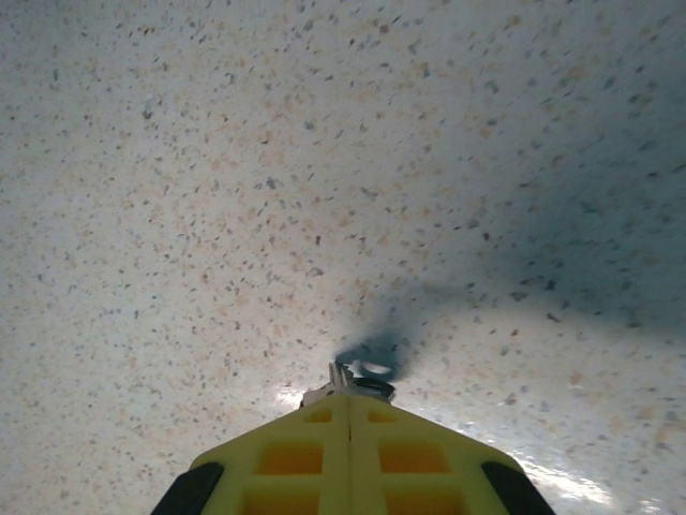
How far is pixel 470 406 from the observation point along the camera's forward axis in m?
0.140

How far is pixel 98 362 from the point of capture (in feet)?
0.699

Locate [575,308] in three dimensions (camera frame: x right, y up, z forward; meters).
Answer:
(0.069, -0.014, 0.125)

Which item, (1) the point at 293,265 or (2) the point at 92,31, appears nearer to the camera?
(1) the point at 293,265

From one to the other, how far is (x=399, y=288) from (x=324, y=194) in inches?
1.71

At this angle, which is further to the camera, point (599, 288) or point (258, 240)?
point (258, 240)

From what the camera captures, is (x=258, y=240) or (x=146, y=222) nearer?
(x=258, y=240)

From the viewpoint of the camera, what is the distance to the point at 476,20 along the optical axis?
5.05 inches

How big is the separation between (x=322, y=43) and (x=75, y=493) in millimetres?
263

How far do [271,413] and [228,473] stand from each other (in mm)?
117

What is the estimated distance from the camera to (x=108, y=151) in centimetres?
19.5

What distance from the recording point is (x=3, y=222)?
23.3 cm

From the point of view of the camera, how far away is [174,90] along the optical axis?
0.177 meters

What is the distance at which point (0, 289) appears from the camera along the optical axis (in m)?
0.240

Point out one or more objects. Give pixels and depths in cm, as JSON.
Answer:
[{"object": "tiny key", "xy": [362, 382], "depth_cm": 15.2}]

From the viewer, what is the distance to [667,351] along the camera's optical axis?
4.60 inches

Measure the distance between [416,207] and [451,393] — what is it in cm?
6.4

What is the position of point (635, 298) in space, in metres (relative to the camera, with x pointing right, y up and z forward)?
(0.083, -0.011, 0.119)
